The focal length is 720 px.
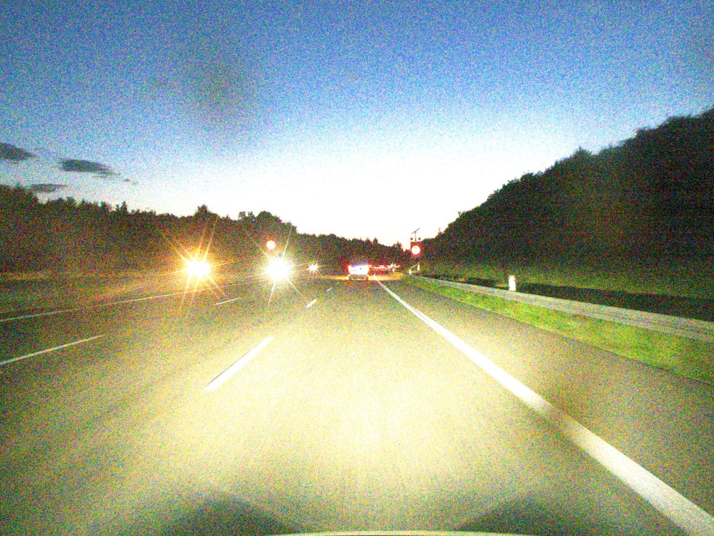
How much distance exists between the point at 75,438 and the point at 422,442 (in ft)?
9.95

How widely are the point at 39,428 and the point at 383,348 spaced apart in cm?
758

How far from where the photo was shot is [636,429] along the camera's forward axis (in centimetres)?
689

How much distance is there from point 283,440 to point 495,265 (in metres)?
47.2

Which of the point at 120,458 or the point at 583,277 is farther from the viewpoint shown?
the point at 583,277

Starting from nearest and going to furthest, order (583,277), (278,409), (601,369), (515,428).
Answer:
(515,428) → (278,409) → (601,369) → (583,277)

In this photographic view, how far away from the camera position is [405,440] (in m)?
6.37

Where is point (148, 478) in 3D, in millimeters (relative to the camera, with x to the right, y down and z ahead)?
(-1493, 1440, 5216)

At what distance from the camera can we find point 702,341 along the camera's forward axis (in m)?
12.1

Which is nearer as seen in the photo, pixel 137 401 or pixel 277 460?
pixel 277 460

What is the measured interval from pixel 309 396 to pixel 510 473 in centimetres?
348

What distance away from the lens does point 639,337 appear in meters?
13.9

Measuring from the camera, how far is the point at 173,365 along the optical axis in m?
10.9

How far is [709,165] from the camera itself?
108 feet

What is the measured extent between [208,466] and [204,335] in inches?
406

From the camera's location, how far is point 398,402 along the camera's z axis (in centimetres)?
806

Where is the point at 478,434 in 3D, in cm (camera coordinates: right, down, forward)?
(111, 145, 658)

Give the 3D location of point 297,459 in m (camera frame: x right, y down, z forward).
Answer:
(-0.46, 1.43, 5.67)

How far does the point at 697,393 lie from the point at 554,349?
467 centimetres

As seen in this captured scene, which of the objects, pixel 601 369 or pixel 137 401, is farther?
pixel 601 369

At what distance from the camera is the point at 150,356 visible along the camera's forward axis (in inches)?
467

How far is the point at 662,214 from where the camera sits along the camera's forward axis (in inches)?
1257

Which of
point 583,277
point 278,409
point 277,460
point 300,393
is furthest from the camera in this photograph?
point 583,277
